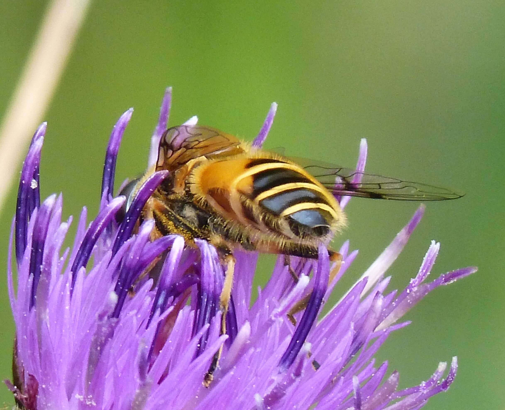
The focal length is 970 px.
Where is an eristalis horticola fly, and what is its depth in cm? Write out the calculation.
Location: (255, 198)
Edges: (123, 191), (459, 196)
Size in the image = sqrt((459 - 123)^2 + (196 - 191)^2) = 336 px
Physical size: about 1.5 cm
Depth = focal length * physical size / size in the image = 970 * 1.5 / 336 = 4.3 cm
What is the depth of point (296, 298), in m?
0.04
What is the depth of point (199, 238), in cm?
4.3
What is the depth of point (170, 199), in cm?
4.4
